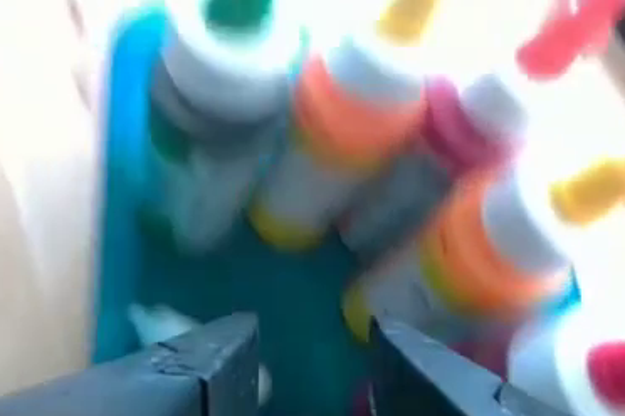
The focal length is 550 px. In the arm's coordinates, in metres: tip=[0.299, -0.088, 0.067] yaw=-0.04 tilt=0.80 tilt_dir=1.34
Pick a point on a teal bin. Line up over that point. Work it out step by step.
Teal bin: at (283, 286)
Where the gripper would land: (251, 398)
Error right in the image ≈ 0.010 m
Error up in the image ≈ 0.039 m
Image right, in the arm's axes = (cos(yaw), sin(yaw)) = (cos(-0.04), sin(-0.04)) = (0.999, -0.040)
Image up, in the arm's axes = (-sin(yaw), cos(yaw)) = (0.040, 0.999)
Move = error right × image right + error up × image up = 0.010 × (0.999, -0.040) + 0.039 × (0.040, 0.999) = (0.012, 0.039) m
Target = tip + move = (0.299, -0.088) + (0.012, 0.039) = (0.311, -0.049) m
Length of the move = √(0.012² + 0.039²) = 0.041 m
Lined up already (within 0.02 m)? 0.041 ≥ 0.02, so no
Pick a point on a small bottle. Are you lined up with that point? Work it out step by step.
Small bottle: at (357, 106)
Where the gripper would land: (251, 398)
Error right in the image ≈ 0.010 m
Error up in the image ≈ 0.055 m
Image right, in the arm's axes = (cos(yaw), sin(yaw)) = (cos(-0.04), sin(-0.04)) = (0.999, -0.040)
Image up, in the arm's axes = (-sin(yaw), cos(yaw)) = (0.040, 0.999)
Move = error right × image right + error up × image up = 0.010 × (0.999, -0.040) + 0.055 × (0.040, 0.999) = (0.012, 0.055) m
Target = tip + move = (0.299, -0.088) + (0.012, 0.055) = (0.311, -0.033) m
Length of the move = √(0.012² + 0.055²) = 0.056 m
Lined up (within 0.02 m)? 0.056 ≥ 0.02, so no
